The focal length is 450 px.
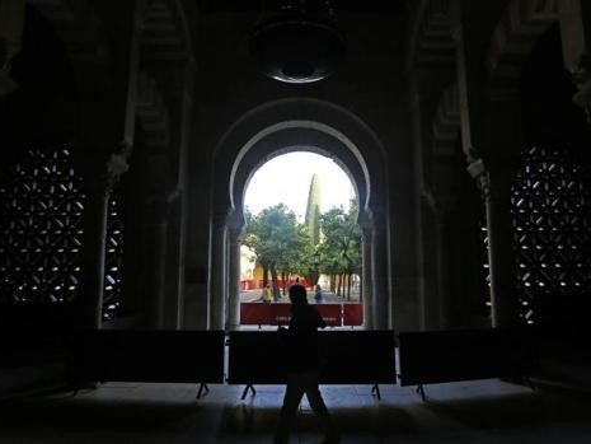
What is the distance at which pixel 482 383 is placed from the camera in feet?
20.5

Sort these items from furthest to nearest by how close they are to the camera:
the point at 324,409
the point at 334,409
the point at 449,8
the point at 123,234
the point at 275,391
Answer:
1. the point at 123,234
2. the point at 449,8
3. the point at 275,391
4. the point at 334,409
5. the point at 324,409

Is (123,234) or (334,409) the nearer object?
(334,409)

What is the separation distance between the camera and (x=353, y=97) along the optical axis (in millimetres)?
10683

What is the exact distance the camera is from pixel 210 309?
33.4ft

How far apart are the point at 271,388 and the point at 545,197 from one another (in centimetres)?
756

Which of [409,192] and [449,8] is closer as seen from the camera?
[449,8]

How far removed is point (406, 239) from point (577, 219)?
148 inches

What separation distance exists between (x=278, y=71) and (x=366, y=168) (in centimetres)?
585

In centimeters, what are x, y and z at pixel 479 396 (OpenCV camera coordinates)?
(227, 215, 546)

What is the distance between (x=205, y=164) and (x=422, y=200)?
4.98 m

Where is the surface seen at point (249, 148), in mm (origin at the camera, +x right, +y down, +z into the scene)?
(-1241, -2003, 12154)

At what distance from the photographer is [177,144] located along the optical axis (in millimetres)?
9501

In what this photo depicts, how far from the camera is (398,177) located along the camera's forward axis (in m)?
10.4

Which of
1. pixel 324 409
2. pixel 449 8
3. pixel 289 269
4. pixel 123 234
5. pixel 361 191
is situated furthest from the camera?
pixel 289 269

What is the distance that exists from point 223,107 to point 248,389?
693cm

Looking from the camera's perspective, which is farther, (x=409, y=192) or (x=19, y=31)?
(x=409, y=192)

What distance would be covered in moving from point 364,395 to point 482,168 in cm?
366

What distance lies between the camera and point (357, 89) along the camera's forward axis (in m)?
10.7

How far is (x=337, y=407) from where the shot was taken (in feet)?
16.3

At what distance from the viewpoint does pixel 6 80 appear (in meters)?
3.83

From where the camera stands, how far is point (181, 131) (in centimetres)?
956

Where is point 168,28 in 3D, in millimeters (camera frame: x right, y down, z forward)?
(-2517, -3829, 8907)
